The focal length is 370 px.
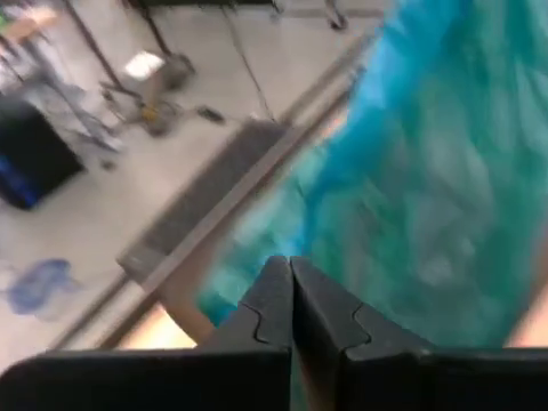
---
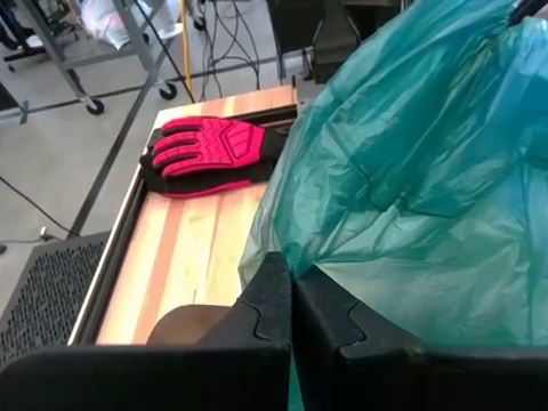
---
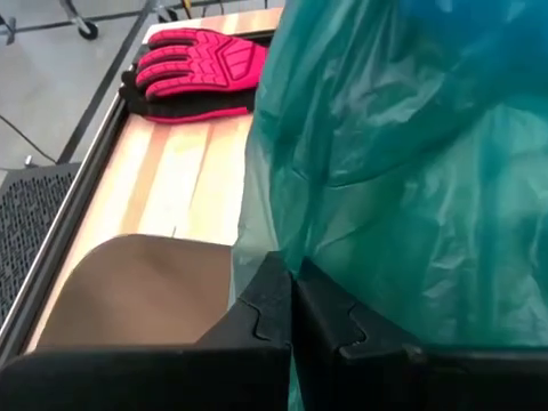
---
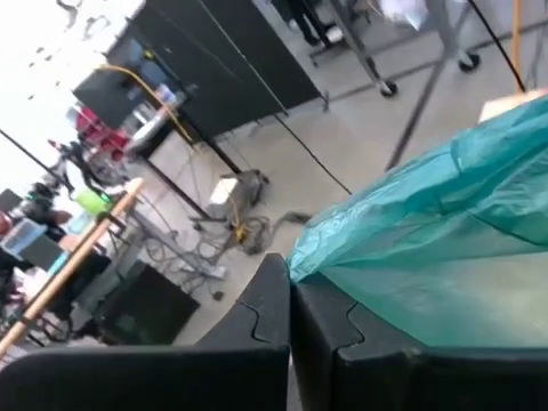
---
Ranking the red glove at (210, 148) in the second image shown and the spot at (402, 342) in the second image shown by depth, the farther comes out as the red glove at (210, 148) in the second image shown.
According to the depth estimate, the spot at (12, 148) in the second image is 8 feet from the camera.
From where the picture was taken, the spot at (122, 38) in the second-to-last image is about 8 feet away.
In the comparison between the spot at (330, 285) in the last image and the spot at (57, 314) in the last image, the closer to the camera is the spot at (330, 285) in the last image.
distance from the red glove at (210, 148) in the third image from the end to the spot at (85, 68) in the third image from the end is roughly 11 feet
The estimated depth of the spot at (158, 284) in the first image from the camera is 2 feet.
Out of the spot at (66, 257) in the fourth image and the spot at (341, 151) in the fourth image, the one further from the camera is the spot at (341, 151) in the fourth image.
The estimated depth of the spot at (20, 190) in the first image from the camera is 7 feet.
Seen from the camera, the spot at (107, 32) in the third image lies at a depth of 8 feet.
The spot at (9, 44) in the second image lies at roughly 11 feet from the camera.
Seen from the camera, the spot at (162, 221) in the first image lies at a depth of 3 feet.
